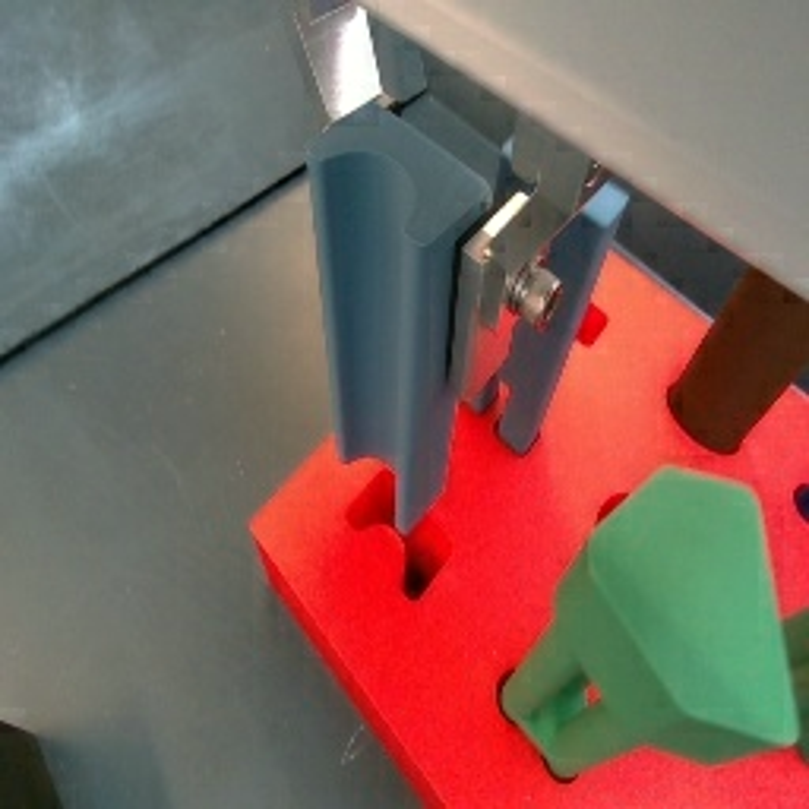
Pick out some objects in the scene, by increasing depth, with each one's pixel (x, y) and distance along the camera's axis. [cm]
1. green plastic block: [665, 633]; 9.3 cm
2. red board: [421, 643]; 18.9 cm
3. brown cylinder: [756, 346]; 19.6 cm

